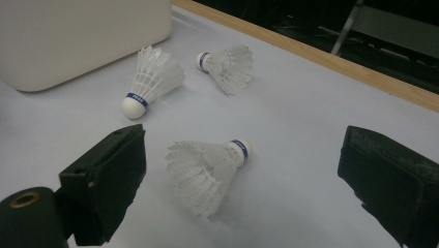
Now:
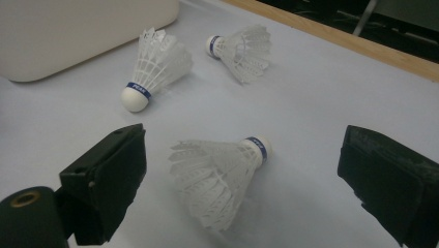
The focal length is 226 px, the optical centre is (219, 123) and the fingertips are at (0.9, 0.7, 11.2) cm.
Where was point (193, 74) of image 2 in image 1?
[184, 86]
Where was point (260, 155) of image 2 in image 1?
[242, 155]
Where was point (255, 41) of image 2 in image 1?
[239, 58]
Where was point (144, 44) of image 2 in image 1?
[142, 60]
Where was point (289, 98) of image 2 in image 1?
[268, 108]
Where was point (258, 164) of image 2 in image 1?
[240, 163]
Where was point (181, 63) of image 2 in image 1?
[175, 76]
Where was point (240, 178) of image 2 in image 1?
[225, 173]
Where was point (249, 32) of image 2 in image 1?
[233, 50]
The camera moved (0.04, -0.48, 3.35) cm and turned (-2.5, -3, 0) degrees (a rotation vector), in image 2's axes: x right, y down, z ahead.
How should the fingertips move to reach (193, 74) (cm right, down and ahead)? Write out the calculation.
Same point in image 1: (184, 86)
Lens distortion: small
With the camera's turn undone = (184, 86) rotated by (2.5, 3, 0) degrees = (196, 76)
Parallax in x = 196 − 193 = 3 px, too small to triangulate
Depth ≈ 27.1 cm
Right of the camera = (x − centre x) × depth ÷ focal length = (193 − 219) × 27.1 ÷ 226 = -3.1 cm
Down from the camera = (y − centre y) × depth ÷ focal length = (74 − 123) × 27.1 ÷ 226 = -5.9 cm
From the fingertips = (right, down, depth) − fingertips = (-3.1, -5.9, 27.1) − (0.9, 0.7, 11.2) = (-4.0, -6.6, 15.9) cm
Between the fingers? no
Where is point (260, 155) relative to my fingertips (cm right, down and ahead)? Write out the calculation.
Same point in image 1: (242, 155)
Lens distortion: small
With the camera's turn undone = (242, 155) rotated by (2.5, 3, 0) degrees = (254, 145)
Parallax in y = 145 − 155 = -10 px
Pixels from centre = 145 − 123 = 22 px
Depth = (focal length × move down − pixels from centre × move ahead) ÷ parallax = (226 × (-0.48) − 22 × 3.35) ÷ (-10) = (-108.48 − 73.7) ÷ (-10) = -182.18 ÷ (-10) = 18.2 cm
Right of the camera = (x − centre x) × depth ÷ focal length = (260 − 219) × 18.2 ÷ 226 = 3.3 cm
Down from the camera = (y − centre y) × depth ÷ focal length = (155 − 123) × 18.2 ÷ 226 = 2.6 cm
From the fingertips = (right, down, depth) − fingertips = (3.3, 2.6, 18.2) − (0.9, 0.7, 11.2) = (2.4, 1.9, 7.0) cm
Between the fingers? no
